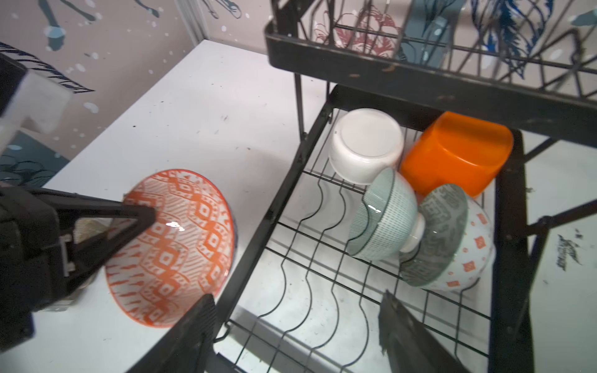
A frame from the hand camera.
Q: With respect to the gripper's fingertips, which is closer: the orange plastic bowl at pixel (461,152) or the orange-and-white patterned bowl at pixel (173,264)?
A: orange-and-white patterned bowl
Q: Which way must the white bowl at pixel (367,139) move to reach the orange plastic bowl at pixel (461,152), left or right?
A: right
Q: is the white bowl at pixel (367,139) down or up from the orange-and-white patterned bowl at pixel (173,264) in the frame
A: up
